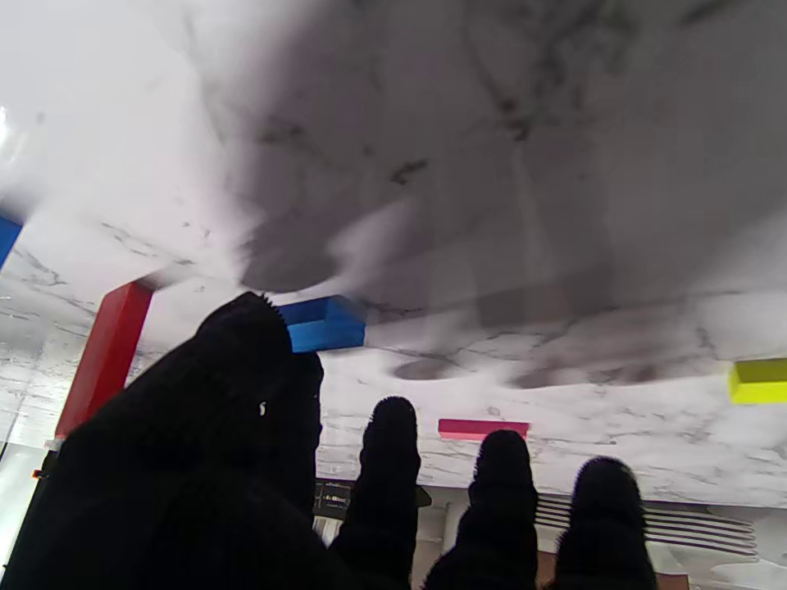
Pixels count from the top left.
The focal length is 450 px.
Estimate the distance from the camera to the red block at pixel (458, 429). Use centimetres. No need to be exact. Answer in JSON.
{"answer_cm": 23}

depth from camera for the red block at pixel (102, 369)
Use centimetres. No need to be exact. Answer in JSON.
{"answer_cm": 12}

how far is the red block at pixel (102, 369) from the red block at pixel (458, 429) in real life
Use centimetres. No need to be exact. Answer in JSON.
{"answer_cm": 17}

